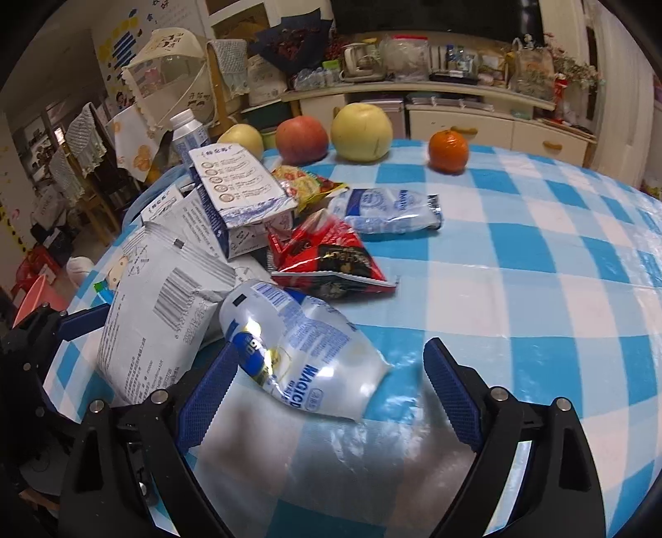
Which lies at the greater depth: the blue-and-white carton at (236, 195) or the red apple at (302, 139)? As for the blue-and-white carton at (236, 195) and the red apple at (302, 139), the farther away is the red apple.
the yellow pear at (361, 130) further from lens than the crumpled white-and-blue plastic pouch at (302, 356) yep
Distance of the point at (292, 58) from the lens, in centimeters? The distance between the lens and the point at (292, 58) is 94.5 cm.
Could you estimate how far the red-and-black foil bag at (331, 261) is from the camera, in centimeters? The estimated depth of the red-and-black foil bag at (331, 261) from the camera is 14.7 cm.
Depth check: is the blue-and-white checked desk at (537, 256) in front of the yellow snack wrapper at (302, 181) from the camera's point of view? yep
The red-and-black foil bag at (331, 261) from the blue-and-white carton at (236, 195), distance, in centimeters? The blue-and-white carton at (236, 195) lies at a distance from the red-and-black foil bag at (331, 261) of about 8.7 cm.
